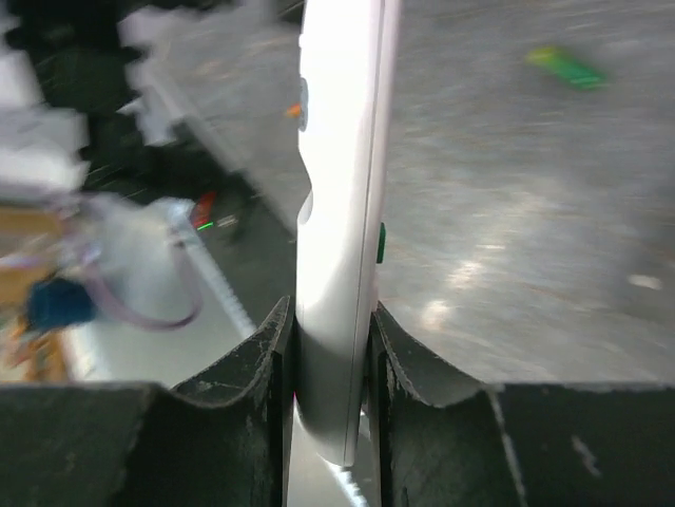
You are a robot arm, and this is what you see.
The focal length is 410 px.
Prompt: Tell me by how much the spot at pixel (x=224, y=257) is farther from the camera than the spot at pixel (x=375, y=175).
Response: ~15.3 in

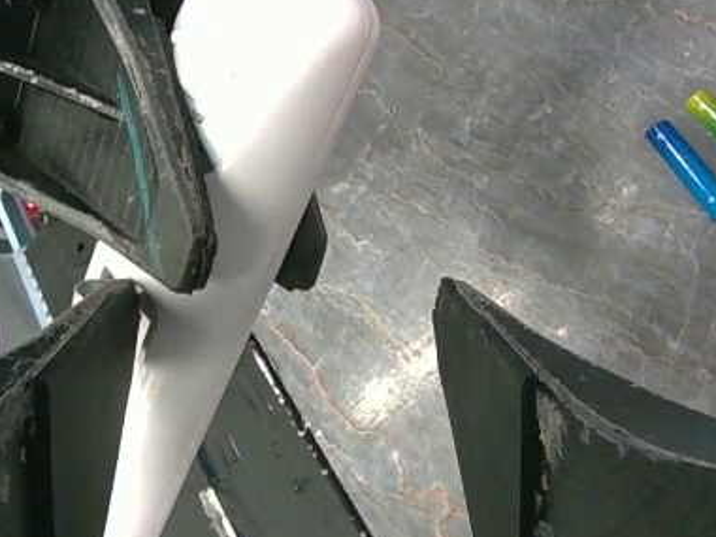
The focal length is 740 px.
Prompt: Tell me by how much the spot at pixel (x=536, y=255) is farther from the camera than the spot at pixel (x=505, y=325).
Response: ~7.9 in

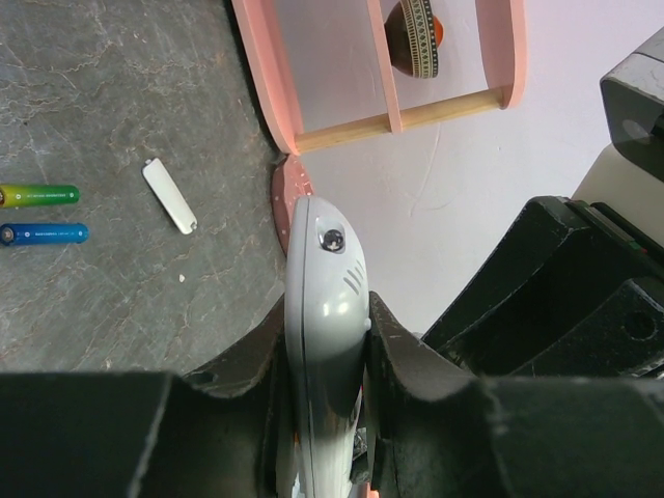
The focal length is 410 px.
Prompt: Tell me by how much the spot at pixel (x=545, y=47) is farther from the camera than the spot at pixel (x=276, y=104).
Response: ~4.1 in

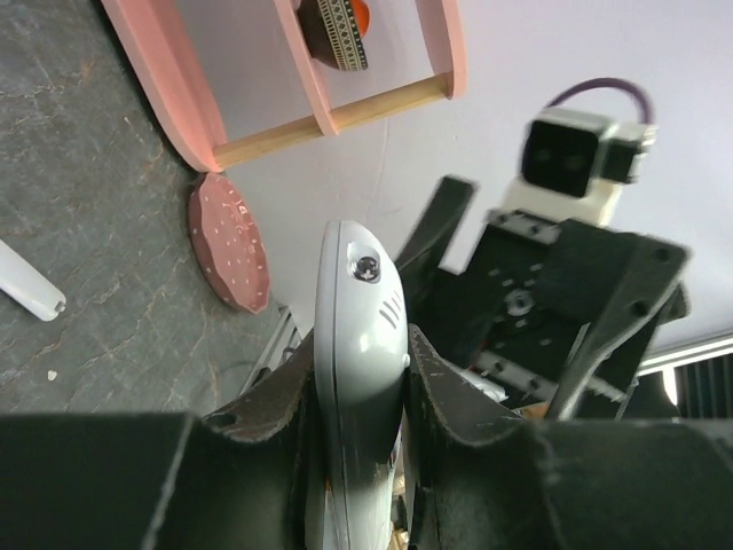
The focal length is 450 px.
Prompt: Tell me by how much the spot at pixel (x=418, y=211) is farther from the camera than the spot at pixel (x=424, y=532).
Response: ~27.0 in

